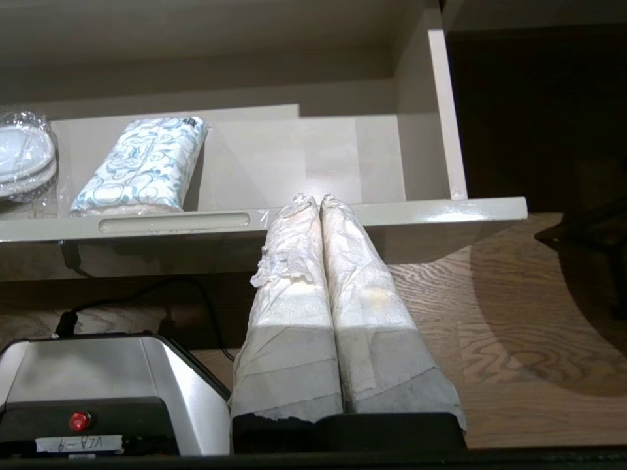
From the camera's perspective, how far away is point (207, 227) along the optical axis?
12.92 inches

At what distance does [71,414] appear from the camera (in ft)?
1.965

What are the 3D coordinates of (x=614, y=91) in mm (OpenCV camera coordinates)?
(704, -338, 1028)

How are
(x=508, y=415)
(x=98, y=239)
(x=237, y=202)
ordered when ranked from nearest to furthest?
(x=98, y=239) → (x=237, y=202) → (x=508, y=415)

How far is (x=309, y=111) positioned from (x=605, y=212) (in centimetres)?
56.5

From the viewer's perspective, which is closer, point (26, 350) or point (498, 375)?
point (26, 350)

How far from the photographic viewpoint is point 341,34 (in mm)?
551

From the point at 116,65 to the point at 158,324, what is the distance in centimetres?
52.7

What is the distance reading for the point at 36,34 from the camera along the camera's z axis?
0.486 meters

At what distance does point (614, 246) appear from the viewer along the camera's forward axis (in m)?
0.917

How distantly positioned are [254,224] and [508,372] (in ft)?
2.480

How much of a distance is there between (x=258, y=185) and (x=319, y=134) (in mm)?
108

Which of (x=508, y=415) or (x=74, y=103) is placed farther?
(x=508, y=415)

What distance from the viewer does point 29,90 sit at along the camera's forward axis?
55.9 centimetres

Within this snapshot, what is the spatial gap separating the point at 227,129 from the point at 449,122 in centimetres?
29.3

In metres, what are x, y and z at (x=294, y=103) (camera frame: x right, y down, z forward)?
(-0.026, -0.180, 0.574)

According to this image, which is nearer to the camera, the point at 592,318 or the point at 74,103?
the point at 74,103

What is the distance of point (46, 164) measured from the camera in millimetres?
529

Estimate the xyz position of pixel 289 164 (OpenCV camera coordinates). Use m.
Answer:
(-0.033, -0.092, 0.552)

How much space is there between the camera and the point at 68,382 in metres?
0.608

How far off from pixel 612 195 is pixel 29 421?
1211 millimetres

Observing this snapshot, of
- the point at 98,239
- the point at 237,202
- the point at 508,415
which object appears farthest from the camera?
the point at 508,415

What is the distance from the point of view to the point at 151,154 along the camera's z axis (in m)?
0.454
